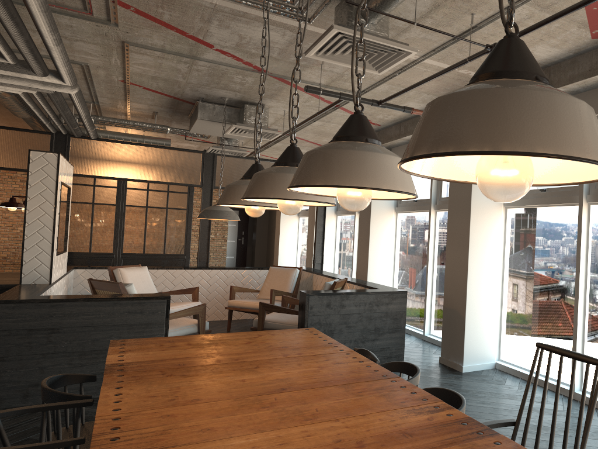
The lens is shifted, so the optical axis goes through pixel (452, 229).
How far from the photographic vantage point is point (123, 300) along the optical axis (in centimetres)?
410

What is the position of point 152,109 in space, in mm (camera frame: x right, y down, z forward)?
(-4300, -1716, 6932)

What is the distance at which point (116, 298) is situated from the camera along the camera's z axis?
13.4 feet

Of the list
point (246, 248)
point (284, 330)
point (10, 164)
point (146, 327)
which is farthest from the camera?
point (246, 248)

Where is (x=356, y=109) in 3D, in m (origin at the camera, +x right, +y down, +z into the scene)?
(-0.27, -0.34, 1.37)

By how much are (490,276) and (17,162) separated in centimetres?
690

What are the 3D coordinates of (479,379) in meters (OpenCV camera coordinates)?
(0.28, 1.56, 5.07)

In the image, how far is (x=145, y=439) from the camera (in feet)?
4.84

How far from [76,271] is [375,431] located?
23.0 ft

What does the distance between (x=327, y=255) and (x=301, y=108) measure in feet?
14.0

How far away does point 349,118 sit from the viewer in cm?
136

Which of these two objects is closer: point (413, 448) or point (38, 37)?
point (413, 448)

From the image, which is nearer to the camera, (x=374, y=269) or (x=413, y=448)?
(x=413, y=448)

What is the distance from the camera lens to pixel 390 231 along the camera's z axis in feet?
25.9

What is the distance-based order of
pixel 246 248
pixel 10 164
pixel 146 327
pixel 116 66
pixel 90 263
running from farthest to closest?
pixel 246 248 → pixel 90 263 → pixel 10 164 → pixel 116 66 → pixel 146 327

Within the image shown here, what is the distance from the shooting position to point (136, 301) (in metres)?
4.15

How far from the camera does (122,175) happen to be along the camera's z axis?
7.56 meters

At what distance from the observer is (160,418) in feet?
5.39

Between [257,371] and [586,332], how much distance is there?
3208mm

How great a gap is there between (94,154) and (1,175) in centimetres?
511

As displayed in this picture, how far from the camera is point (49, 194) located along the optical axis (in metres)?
4.73

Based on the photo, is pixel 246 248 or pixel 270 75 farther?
pixel 246 248

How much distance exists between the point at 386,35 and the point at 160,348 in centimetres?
239
